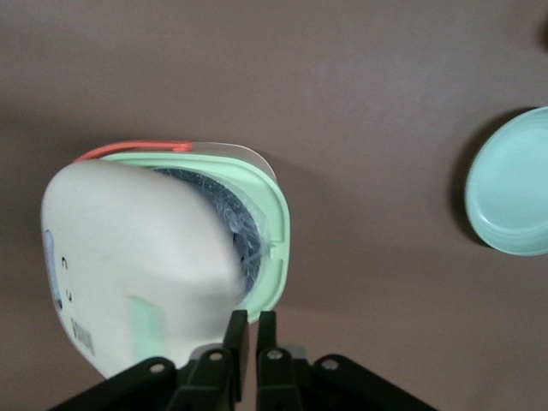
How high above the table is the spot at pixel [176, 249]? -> It's 25.5 cm up.
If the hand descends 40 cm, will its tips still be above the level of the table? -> no
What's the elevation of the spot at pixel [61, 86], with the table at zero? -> It's 0.0 cm up.
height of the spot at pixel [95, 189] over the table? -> Its height is 22.0 cm.
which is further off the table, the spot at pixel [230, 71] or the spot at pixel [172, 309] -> The spot at pixel [172, 309] is higher.
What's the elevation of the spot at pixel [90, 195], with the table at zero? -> It's 22.0 cm up.
